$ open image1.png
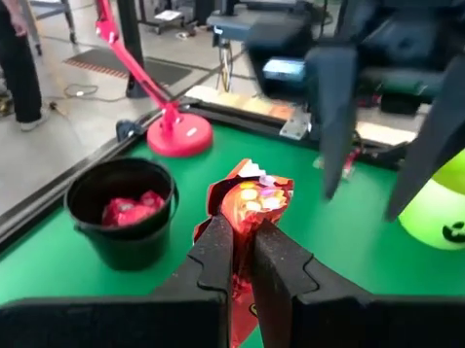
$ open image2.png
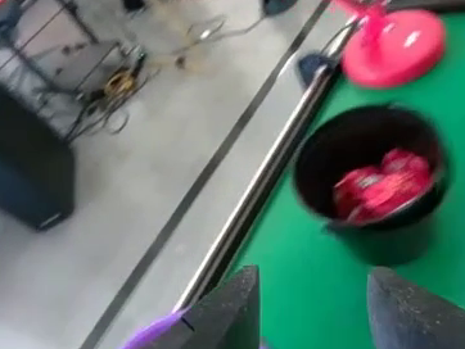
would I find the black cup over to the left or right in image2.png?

right

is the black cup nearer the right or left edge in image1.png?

left

